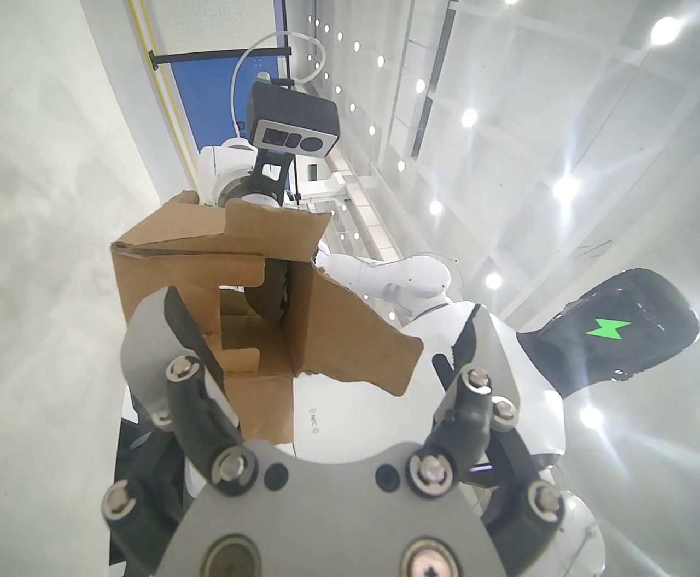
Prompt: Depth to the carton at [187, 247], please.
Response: about 11 centimeters

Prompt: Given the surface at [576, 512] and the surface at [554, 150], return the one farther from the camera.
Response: the surface at [554, 150]

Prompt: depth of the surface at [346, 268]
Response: about 59 centimeters

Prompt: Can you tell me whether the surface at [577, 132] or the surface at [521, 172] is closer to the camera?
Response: the surface at [577, 132]

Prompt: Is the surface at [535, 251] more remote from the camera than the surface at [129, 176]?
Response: yep

